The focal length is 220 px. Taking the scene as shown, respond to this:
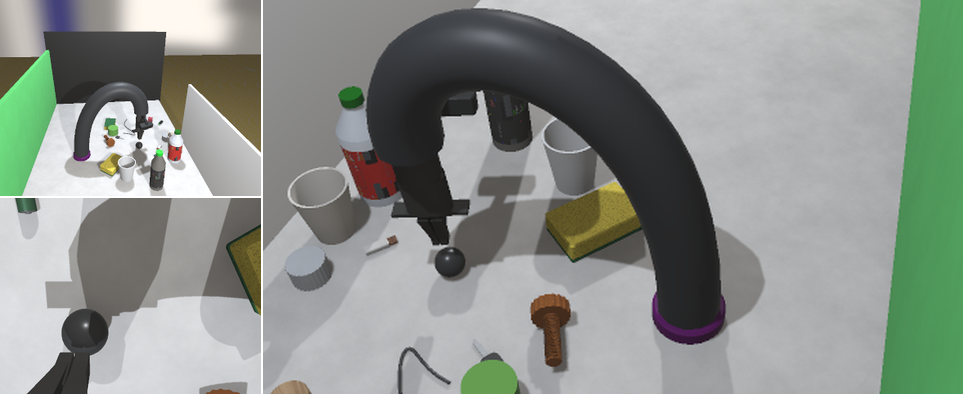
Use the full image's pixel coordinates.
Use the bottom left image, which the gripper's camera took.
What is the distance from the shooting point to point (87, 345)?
0.170m

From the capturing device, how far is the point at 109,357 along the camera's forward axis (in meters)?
0.220

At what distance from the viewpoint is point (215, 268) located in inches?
8.03

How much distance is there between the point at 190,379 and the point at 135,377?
0.186 feet

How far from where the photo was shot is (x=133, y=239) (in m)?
0.189

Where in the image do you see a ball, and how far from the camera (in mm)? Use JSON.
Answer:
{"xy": [84, 331], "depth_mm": 169}

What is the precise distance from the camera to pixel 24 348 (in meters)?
0.209

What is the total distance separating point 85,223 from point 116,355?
0.127 m

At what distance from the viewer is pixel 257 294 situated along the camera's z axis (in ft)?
0.633

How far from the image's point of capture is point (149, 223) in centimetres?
18.7

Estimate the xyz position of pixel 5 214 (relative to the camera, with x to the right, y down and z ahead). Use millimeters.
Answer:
(-101, -66, 173)

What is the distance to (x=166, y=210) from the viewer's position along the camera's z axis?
185mm

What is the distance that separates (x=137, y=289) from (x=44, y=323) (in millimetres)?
93

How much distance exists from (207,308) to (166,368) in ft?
0.237

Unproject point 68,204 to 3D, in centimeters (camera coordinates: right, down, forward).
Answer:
(-5.0, -7.3, 17.6)
